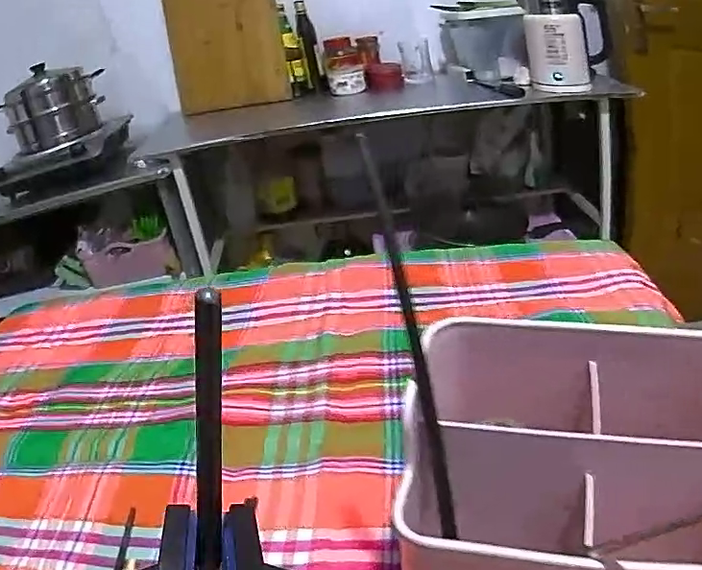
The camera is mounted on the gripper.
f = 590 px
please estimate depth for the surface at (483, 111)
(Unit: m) 1.529 metres
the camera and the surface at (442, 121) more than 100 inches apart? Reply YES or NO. NO
